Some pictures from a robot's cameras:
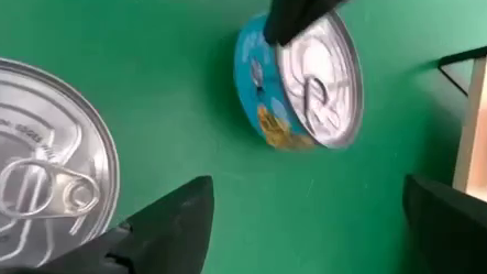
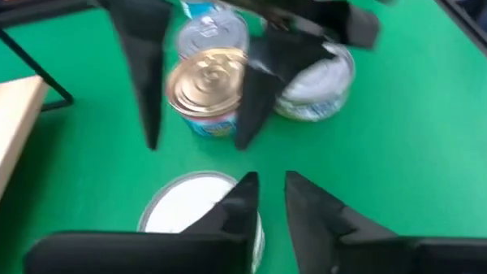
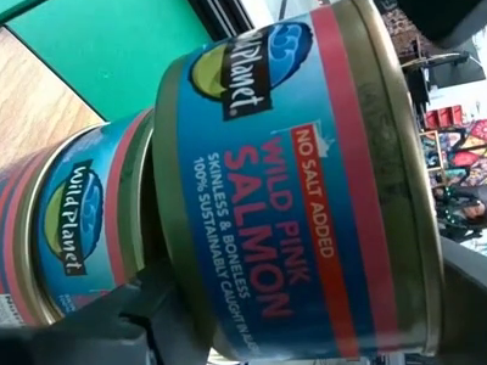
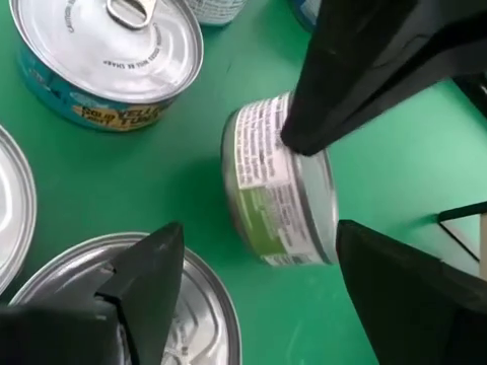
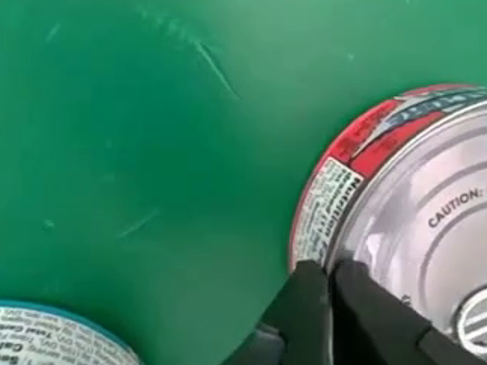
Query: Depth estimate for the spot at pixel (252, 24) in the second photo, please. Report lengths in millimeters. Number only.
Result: 351
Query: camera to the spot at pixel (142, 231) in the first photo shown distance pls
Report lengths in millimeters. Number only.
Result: 72
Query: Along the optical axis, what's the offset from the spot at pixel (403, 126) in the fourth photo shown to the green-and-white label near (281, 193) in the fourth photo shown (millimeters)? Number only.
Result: -195
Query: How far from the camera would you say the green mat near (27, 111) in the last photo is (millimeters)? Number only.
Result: 116
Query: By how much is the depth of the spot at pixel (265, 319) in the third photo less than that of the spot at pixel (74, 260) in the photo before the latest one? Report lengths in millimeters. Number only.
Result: 38
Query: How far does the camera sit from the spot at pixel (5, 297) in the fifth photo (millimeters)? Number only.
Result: 127
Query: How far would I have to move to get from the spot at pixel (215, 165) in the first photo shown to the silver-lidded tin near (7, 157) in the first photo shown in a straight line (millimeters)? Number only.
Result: 100
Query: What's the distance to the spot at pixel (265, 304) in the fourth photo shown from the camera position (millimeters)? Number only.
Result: 182
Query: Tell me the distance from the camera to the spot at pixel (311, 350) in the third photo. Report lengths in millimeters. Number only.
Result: 81
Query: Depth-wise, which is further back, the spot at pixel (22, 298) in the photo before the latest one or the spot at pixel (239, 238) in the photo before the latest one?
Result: spot at pixel (239, 238) in the photo before the latest one
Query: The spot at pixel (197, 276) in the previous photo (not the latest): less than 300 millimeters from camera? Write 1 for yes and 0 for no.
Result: 1
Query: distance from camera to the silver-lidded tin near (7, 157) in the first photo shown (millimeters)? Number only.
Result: 138
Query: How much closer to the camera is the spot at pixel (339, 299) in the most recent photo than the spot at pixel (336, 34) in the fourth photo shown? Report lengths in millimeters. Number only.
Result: 26
